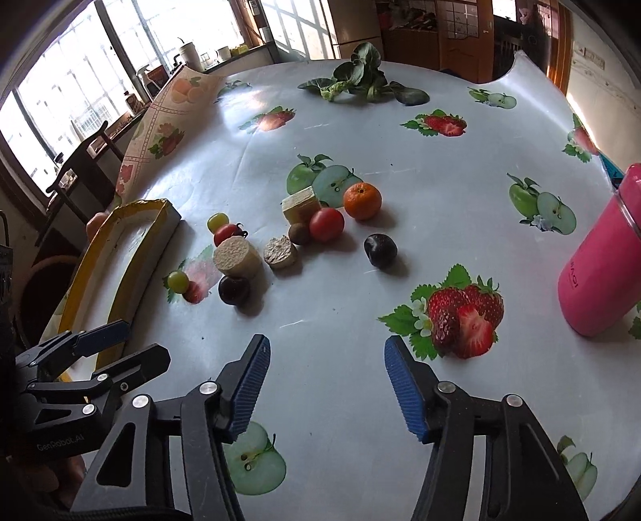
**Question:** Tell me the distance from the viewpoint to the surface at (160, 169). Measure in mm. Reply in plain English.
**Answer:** Looking through the camera, the surface at (160, 169) is about 379 millimetres away.

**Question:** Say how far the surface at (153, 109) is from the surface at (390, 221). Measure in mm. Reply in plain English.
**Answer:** Going straight from the surface at (153, 109) to the surface at (390, 221) covers 541 millimetres.

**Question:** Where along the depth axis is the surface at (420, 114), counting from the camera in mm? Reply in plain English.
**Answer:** Measured from the camera, the surface at (420, 114) is 281 millimetres away.

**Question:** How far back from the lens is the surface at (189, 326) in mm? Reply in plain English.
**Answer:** The camera's distance to the surface at (189, 326) comes out to 213 millimetres.

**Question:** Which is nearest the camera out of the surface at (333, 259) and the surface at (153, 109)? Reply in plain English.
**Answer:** The surface at (333, 259) and the surface at (153, 109) differ in depth, and the closer of them is the surface at (333, 259).

